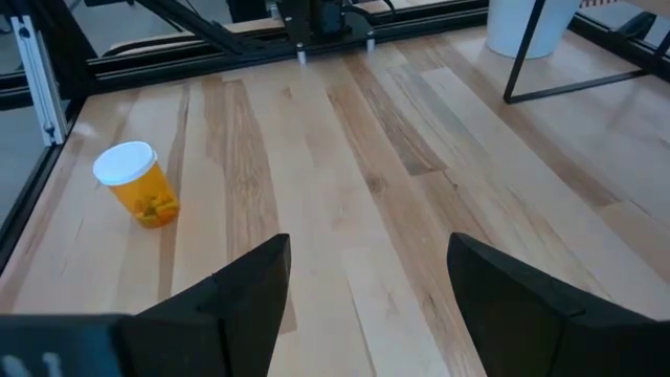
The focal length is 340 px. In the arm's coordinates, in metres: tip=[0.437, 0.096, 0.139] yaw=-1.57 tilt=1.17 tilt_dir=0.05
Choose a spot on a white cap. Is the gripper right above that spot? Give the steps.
White cap: at (124, 162)
Spot straight below the gripper: below the picture
Error right in the picture ≈ -0.191 m
Error up in the picture ≈ 0.142 m
Picture right, in the arm's axes = (cos(yaw), sin(yaw)) = (cos(-1.57), sin(-1.57)) = (0.001, -1.000)
Picture up, in the arm's axes = (-sin(yaw), cos(yaw)) = (1.000, 0.001)
Move = error right · picture right + error up · picture up = -0.191 · (0.001, -1.000) + 0.142 · (1.000, 0.001) = (0.142, 0.191) m
Target = tip + move = (0.437, 0.096) + (0.142, 0.191) = (0.579, 0.287) m
Length of the move = √(0.142² + 0.191²) = 0.238 m
Lined up (within 0.02 m)? 0.238 ≥ 0.02, so no
